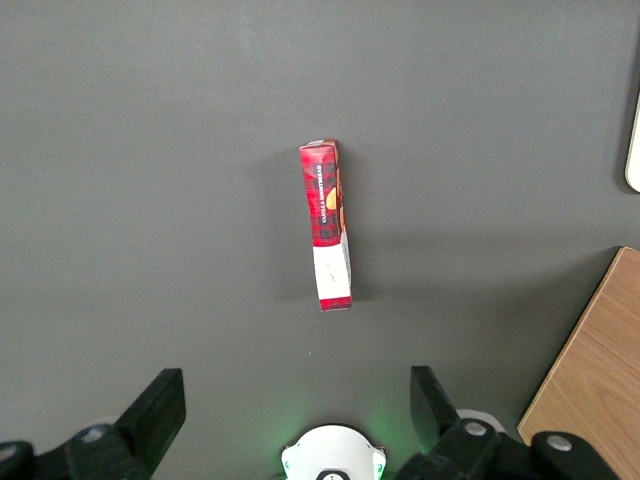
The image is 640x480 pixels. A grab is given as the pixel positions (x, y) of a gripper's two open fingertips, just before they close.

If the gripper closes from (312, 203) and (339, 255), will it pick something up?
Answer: No

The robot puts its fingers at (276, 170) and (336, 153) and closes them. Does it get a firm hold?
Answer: No

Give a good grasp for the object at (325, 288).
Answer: [[305, 229], [348, 224]]

